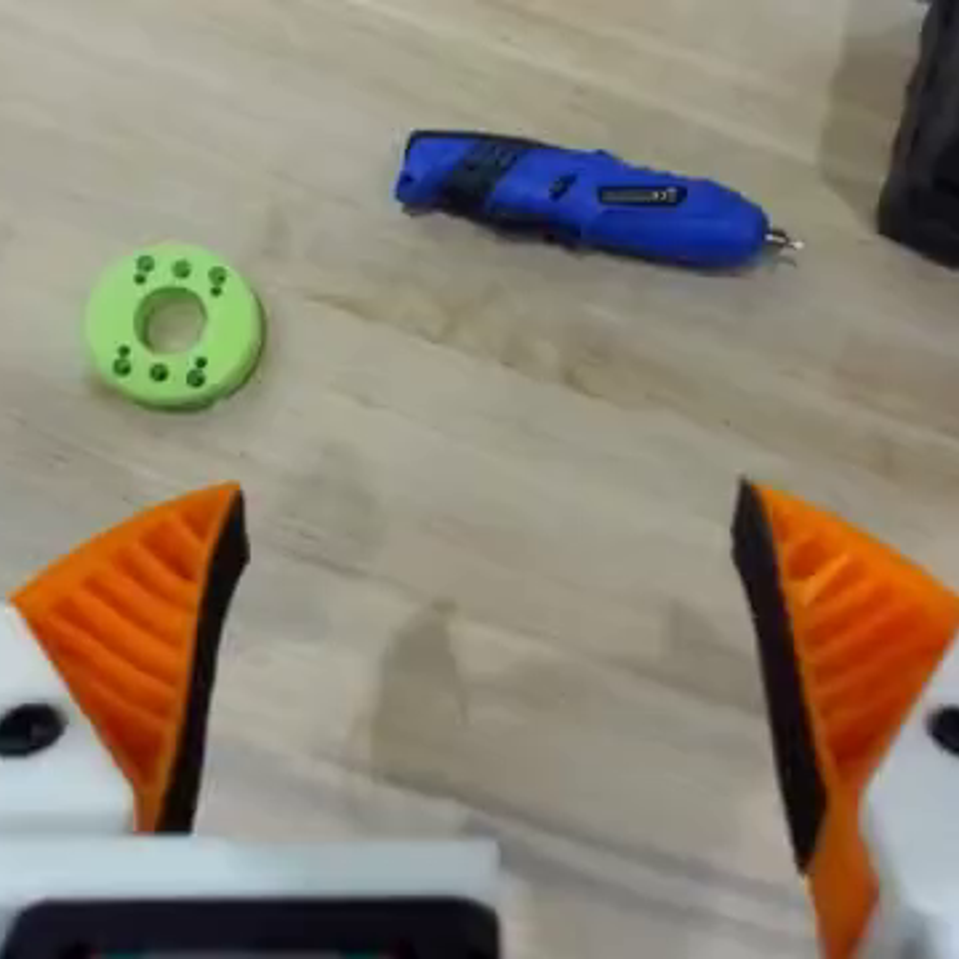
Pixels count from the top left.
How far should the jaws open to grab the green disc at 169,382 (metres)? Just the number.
0.09
